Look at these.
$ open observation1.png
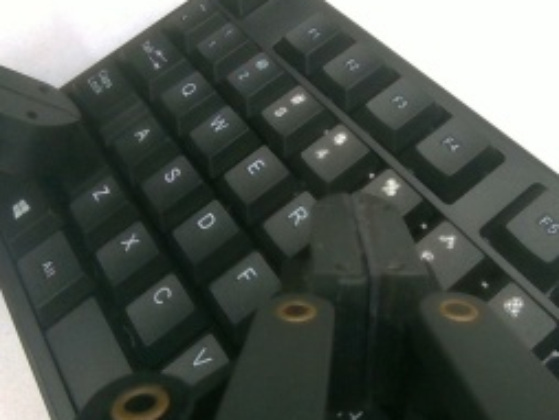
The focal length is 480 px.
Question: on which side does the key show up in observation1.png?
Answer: left

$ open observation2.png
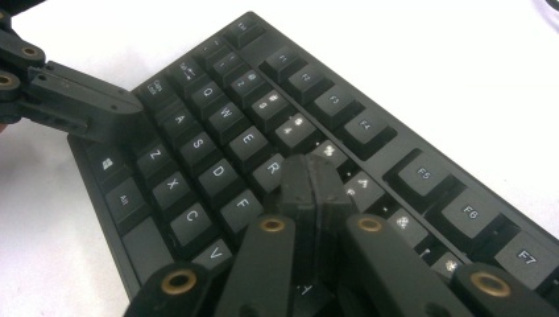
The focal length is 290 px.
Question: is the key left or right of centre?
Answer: left

